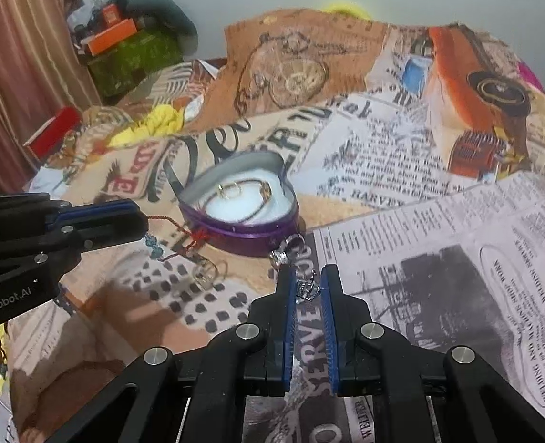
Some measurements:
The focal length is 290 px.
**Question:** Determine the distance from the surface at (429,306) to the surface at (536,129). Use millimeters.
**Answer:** Approx. 464 mm.

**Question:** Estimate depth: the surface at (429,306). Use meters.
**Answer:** Approx. 0.166 m.

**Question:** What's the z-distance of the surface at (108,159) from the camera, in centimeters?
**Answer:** Approx. 39.3 cm.

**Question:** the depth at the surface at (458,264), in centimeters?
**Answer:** Approx. 18.0 cm.

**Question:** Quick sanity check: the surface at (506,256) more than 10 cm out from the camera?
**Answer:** Yes.

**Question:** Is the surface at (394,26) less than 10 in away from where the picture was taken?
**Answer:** No.

